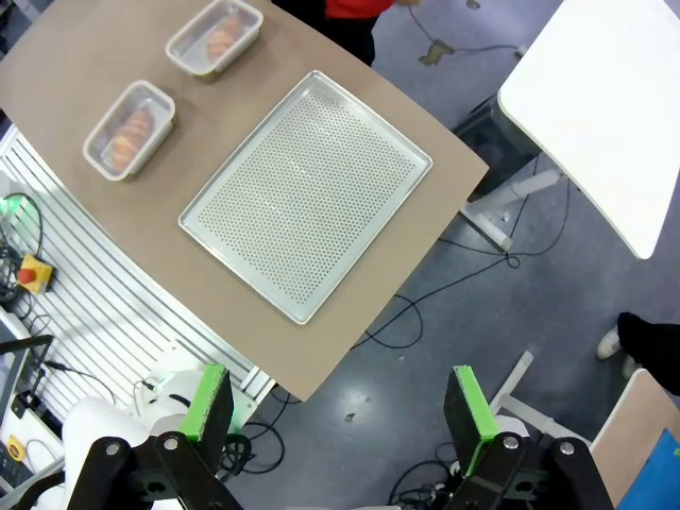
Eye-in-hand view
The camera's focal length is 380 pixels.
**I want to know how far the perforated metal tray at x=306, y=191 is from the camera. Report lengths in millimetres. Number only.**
705

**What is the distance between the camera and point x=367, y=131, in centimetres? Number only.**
72.1

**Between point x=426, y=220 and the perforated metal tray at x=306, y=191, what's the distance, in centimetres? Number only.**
23.5

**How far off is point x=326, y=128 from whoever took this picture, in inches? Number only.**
28.1

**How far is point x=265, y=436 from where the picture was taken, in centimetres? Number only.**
155.9

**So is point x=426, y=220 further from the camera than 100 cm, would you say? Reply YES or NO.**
NO

